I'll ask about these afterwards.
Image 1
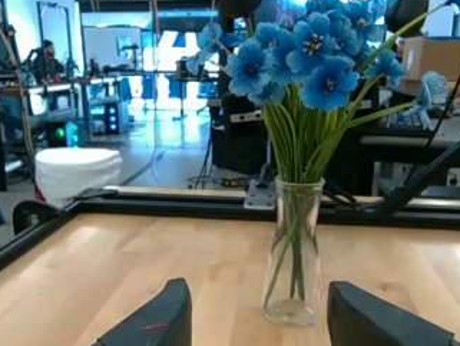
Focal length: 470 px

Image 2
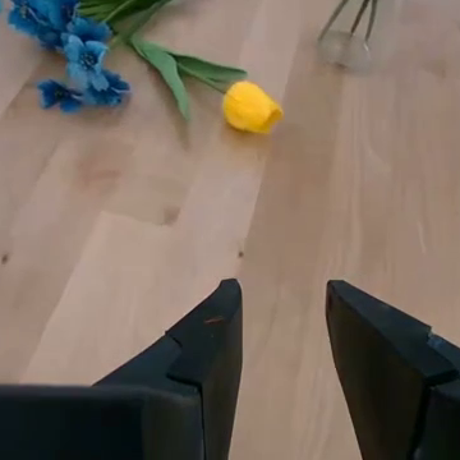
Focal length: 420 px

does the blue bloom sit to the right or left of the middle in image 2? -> left
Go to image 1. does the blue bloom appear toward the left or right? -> right
